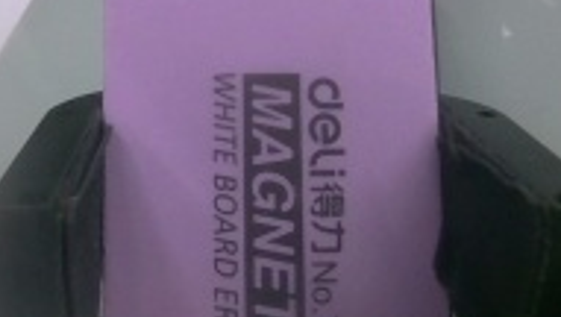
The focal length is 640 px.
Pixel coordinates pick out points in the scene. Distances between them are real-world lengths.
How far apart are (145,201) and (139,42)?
0.84 inches

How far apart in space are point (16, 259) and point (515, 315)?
0.180 feet

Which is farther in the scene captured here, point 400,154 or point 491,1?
point 491,1

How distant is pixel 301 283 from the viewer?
0.269 feet

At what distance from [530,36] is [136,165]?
70 mm

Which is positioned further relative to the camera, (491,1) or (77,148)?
(491,1)

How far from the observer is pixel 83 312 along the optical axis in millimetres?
74

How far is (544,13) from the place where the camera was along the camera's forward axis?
109mm

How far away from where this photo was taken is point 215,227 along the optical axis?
3.22 inches

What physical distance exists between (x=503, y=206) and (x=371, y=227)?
0.054 ft

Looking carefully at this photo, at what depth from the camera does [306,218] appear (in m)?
0.083

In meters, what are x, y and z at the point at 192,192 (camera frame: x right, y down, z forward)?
(-0.012, 0.004, 0.082)

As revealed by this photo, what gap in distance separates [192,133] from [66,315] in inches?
1.07

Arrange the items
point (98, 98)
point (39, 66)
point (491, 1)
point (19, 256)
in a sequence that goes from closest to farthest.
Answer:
point (19, 256) → point (98, 98) → point (491, 1) → point (39, 66)

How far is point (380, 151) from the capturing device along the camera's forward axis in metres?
0.085

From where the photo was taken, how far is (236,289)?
8.1 centimetres

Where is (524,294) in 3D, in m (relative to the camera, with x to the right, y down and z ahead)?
(0.026, 0.014, 0.073)

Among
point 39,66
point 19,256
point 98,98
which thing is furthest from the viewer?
point 39,66

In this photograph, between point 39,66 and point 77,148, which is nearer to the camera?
point 77,148

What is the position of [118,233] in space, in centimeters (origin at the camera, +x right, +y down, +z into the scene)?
(-2.1, 1.0, 8.2)

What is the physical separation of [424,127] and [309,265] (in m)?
0.023

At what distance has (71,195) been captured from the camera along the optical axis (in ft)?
0.225

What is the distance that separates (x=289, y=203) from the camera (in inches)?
3.25
